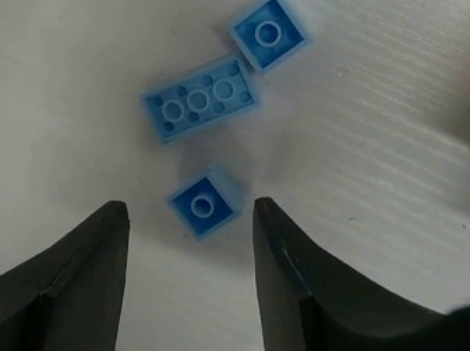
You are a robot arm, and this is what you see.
The tiny blue lego at (208,202) measures 0.7 inches across.
As far as I can tell, the tiny blue lego at (208,202) is 6.1 inches from the camera.
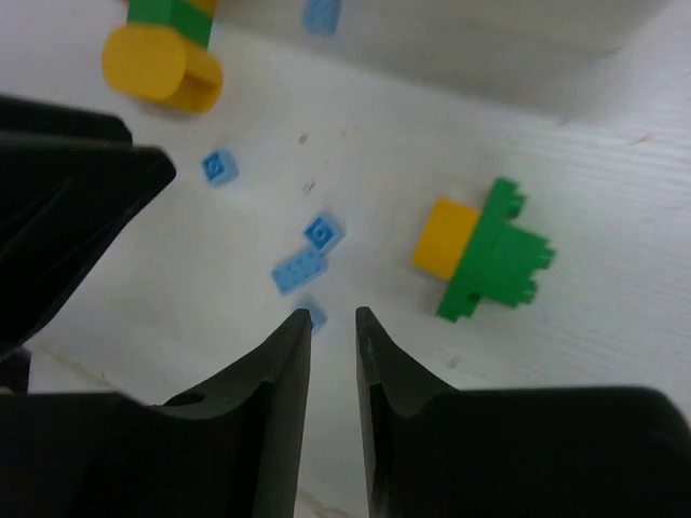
The small blue brick at (306,264) measures 0.7 inches across.
As far as I can tell, the small blue brick at (306,264) is 9.3 inches from the camera.
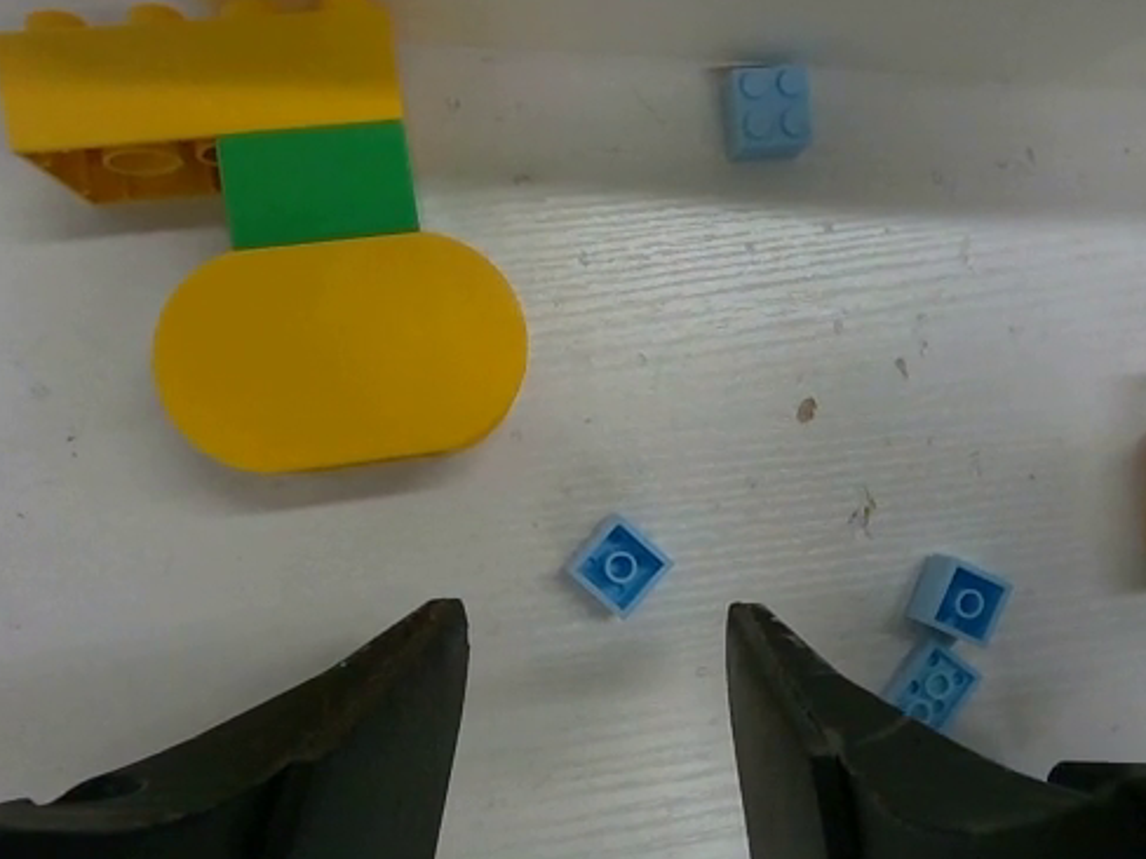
The green block at (318,181) measures 0.7 inches across.
As far as I can tell, the green block at (318,181) is 6.1 inches from the camera.
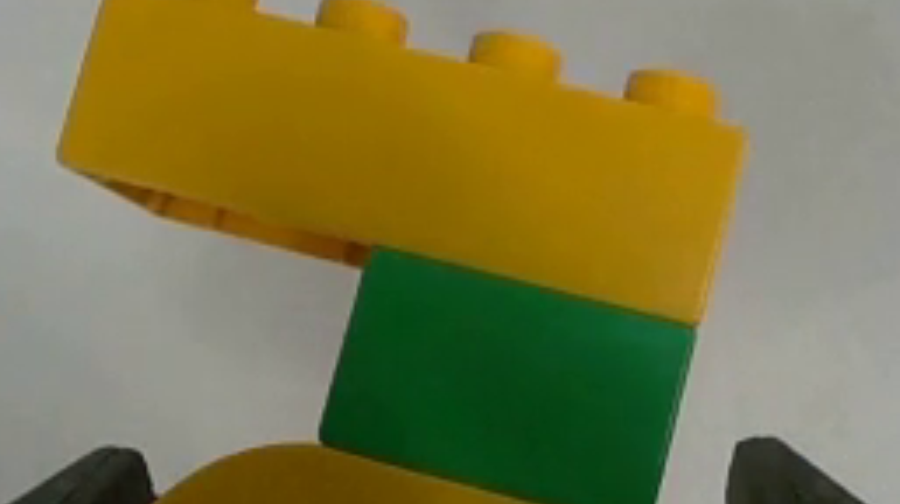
The green brick at (495,383) measures 0.7 inches across.
As far as I can tell, the green brick at (495,383) is 4.9 inches from the camera.
